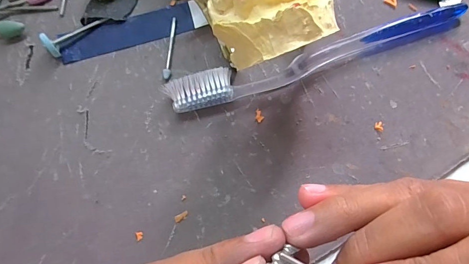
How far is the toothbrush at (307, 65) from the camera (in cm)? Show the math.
Edges: (170, 98), (459, 21)
Real size parallel to the image plane ~ 18.2 cm
Apparent size = sqrt((459 - 170)**2 + (98 - 21)**2) = 299 px
Focal length ~ 330 px
Distance from the camera = focal length * real size / apparent size = 330 * 18.2 / 299 = 20.1 cm
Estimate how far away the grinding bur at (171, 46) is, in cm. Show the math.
Edges: (173, 17), (166, 82)
Real size parallel to the image plane ~ 4.1 cm
Apparent size = sqrt((173 - 166)**2 + (82 - 17)**2) = 65 px
Distance from the camera = focal length * real size / apparent size = 330 * 4.1 / 65 = 20.8 cm
